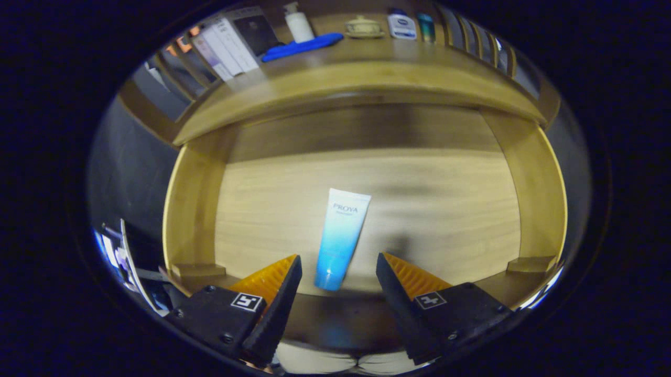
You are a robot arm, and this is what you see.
Measured across, the white-to-blue squeeze tube comes to 4.4 centimeters.
In this image, the depth of the white-to-blue squeeze tube is roughly 19.5 centimeters.
The distance between the lens and the wooden desk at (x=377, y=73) is 11.4 centimeters.
